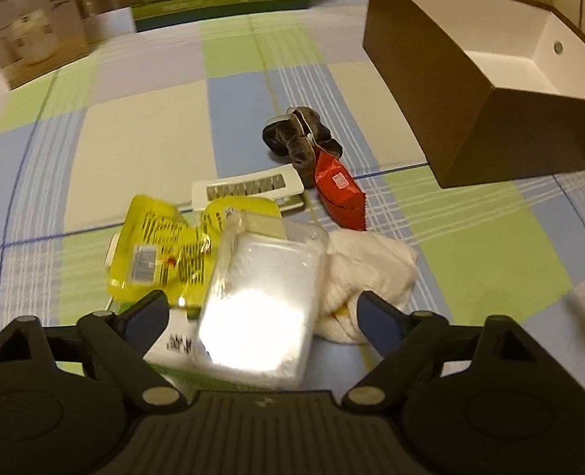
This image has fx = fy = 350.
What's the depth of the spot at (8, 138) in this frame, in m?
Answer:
Around 0.310 m.
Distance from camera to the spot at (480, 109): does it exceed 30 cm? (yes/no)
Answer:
no
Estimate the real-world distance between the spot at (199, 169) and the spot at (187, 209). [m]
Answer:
That's roughly 0.043 m.
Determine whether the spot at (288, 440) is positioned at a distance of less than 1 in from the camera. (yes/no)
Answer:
no
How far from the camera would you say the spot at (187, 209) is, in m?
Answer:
It's roughly 0.283 m from the lens.
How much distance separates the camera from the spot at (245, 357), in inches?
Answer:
Its depth is about 7.1 in.
